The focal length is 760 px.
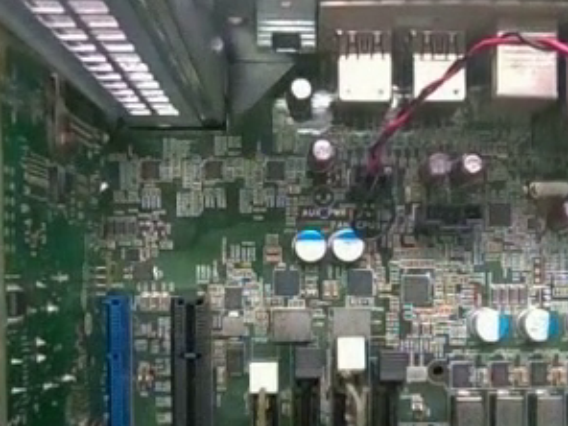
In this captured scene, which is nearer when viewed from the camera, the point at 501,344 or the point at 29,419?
the point at 29,419

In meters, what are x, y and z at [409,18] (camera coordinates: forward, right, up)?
(0.171, 0.028, 0.043)

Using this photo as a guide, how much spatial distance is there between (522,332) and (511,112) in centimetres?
5.6

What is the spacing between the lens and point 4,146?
0.420ft

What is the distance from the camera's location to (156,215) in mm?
197

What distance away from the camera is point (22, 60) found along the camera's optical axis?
0.135 meters

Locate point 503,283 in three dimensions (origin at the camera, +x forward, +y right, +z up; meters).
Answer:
(0.195, 0.057, -0.018)

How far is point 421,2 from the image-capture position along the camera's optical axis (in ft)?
0.540

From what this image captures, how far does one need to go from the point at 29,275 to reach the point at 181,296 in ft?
0.191

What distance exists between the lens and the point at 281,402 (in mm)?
189

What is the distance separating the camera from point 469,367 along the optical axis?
7.55 inches

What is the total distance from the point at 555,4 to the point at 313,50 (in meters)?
0.054

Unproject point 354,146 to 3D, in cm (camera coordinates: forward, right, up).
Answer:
(19.6, 1.8, 1.7)

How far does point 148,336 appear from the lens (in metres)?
0.195

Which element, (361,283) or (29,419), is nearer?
(29,419)

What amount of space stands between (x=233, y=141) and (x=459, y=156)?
58 mm

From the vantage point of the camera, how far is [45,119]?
144mm

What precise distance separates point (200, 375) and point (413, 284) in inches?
2.31

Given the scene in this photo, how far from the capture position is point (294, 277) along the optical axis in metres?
0.195

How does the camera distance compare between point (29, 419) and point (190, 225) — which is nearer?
point (29, 419)
